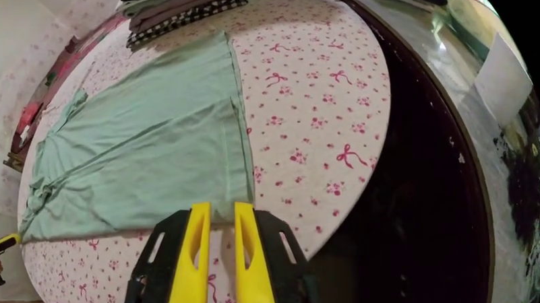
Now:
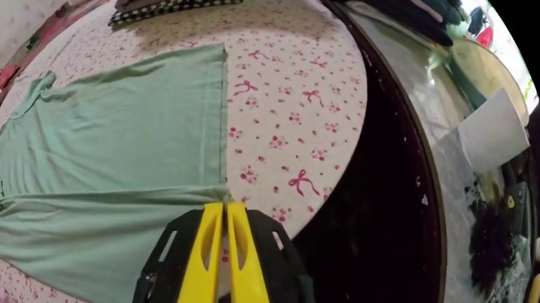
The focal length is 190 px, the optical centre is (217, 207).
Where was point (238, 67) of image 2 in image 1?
[264, 62]
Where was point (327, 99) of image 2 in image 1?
[353, 77]
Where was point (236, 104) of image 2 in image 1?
[271, 95]
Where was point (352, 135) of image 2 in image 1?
[383, 106]
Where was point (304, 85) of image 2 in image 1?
[329, 67]
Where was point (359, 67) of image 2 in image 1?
[373, 43]
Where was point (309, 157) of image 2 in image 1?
[350, 131]
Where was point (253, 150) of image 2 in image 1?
[297, 133]
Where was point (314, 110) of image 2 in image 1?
[344, 89]
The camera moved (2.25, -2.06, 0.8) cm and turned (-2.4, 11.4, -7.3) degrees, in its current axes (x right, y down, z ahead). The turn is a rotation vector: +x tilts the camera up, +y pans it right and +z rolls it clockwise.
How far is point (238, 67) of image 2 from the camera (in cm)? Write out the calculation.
In image 1: (264, 62)
Lens distortion: too large to triangulate
Depth: about 24.1 cm
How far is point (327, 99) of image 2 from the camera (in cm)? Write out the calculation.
In image 1: (353, 77)
Lens distortion: too large to triangulate
Depth: about 21.1 cm
